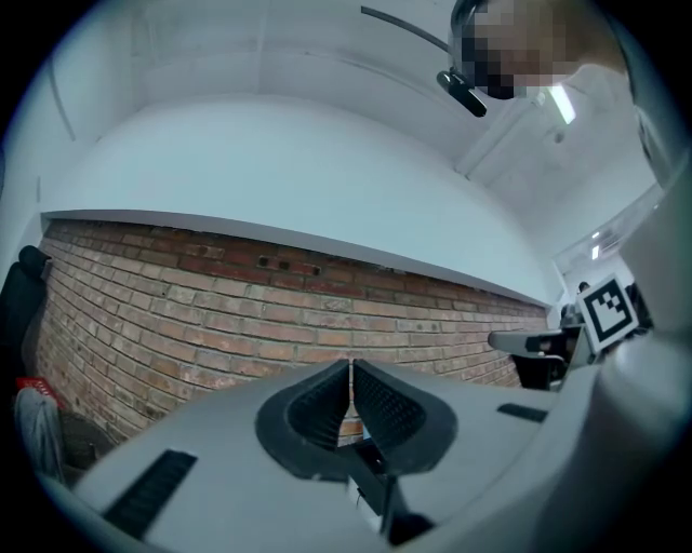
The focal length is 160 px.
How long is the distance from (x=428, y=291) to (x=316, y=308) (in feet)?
1.72

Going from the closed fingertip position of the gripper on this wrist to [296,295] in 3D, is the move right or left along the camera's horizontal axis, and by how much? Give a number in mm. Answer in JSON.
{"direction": "left", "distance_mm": 181}

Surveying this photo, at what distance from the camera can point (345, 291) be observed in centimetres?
59.8

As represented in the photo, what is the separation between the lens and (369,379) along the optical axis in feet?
0.28

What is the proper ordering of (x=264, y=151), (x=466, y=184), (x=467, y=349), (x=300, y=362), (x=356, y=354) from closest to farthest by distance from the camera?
(x=300, y=362) < (x=356, y=354) < (x=264, y=151) < (x=467, y=349) < (x=466, y=184)

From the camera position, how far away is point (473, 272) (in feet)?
2.25

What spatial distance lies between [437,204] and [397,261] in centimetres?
54.1

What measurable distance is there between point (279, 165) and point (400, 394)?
787mm

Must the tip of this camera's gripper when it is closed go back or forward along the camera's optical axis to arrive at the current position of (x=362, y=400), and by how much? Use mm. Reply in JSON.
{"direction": "back", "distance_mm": 18}

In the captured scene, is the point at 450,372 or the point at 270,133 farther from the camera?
the point at 270,133

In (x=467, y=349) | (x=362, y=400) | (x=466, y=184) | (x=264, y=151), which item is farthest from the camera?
(x=466, y=184)

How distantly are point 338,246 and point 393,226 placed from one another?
9.55 inches

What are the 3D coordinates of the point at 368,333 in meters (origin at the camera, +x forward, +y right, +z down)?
(0.559, 0.073, 0.202)

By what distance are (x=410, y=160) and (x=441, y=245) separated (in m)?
0.78

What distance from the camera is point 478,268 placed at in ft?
2.36

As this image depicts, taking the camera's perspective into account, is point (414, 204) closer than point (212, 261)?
No

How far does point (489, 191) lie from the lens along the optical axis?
1.59 metres

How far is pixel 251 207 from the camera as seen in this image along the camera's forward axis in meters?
0.46

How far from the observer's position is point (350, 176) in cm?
67.1

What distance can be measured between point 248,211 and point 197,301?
34.0cm

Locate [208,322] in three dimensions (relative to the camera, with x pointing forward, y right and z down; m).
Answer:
(0.407, -0.435, 0.143)

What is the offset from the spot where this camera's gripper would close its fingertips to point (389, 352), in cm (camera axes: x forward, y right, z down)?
(44.1, 14.5, 22.4)

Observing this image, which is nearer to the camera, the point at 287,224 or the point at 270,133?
the point at 287,224

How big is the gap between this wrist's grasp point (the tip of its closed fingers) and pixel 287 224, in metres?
0.46

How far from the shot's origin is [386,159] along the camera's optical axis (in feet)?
2.86

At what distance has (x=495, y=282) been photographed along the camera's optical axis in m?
0.74

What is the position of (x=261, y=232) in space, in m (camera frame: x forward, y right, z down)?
(0.480, -0.279, -0.143)
